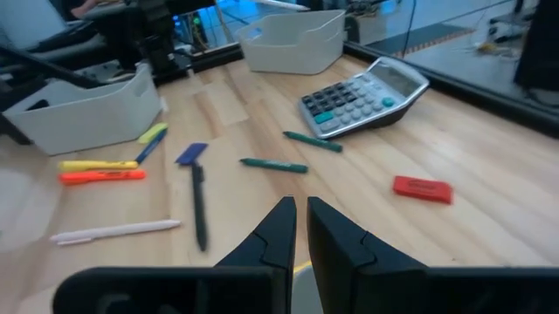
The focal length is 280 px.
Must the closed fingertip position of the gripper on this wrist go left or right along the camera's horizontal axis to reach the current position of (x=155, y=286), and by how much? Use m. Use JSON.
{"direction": "left", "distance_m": 0.026}

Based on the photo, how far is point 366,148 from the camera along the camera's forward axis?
32.8 centimetres

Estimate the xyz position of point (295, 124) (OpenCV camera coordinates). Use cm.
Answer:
(2.4, -5.1, 40.0)

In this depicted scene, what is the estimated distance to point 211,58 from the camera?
0.688 m

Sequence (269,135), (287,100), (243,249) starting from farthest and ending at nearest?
1. (287,100)
2. (269,135)
3. (243,249)

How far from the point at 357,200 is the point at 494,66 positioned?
2908 millimetres

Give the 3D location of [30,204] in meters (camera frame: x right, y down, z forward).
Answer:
(-0.324, 0.058, 0.365)

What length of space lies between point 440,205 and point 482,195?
3.8 cm

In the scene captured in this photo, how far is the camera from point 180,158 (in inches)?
14.79

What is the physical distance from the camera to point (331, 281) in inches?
3.15

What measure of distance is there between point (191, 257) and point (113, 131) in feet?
0.956

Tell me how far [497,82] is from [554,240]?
2592 millimetres

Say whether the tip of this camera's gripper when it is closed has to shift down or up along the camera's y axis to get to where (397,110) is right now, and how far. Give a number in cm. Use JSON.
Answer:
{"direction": "up", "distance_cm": 7.9}

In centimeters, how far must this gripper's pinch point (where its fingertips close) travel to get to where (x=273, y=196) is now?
18.6

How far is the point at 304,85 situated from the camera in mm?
500

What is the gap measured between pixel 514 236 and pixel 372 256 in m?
0.220

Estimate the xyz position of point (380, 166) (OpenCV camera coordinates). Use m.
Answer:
(0.108, 0.006, 0.300)

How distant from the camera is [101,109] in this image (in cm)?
41.2

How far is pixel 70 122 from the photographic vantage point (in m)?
0.420

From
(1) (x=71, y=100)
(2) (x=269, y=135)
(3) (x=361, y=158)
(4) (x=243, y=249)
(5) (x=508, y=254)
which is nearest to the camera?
(4) (x=243, y=249)

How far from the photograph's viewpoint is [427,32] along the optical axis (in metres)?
3.341

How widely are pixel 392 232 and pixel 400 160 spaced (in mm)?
97

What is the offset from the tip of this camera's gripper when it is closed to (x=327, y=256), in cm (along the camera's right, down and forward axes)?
(0.4, 1.0, -2.6)

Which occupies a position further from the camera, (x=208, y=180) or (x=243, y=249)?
(x=208, y=180)

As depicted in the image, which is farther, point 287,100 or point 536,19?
point 536,19

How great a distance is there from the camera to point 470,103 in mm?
357

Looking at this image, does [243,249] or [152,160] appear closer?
[243,249]
